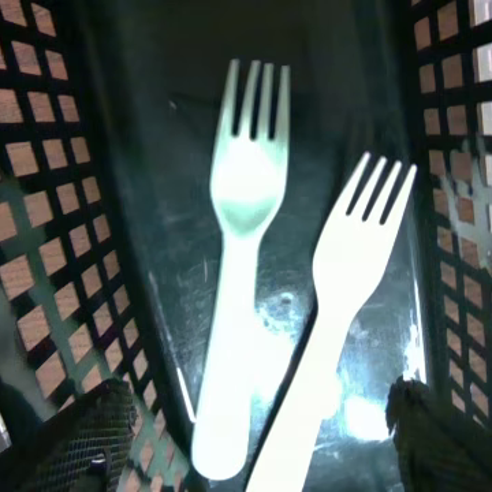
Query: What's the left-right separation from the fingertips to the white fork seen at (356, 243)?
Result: Probably 3.6 cm right.
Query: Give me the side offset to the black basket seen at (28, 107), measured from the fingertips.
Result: Around 5.8 cm left.
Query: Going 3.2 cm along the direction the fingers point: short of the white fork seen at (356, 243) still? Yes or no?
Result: Yes.
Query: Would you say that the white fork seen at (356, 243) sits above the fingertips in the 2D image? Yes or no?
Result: Yes.
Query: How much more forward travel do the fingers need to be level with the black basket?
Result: 4.6 cm in the pointing direction.
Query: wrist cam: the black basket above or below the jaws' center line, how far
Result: About 5.5 cm up.
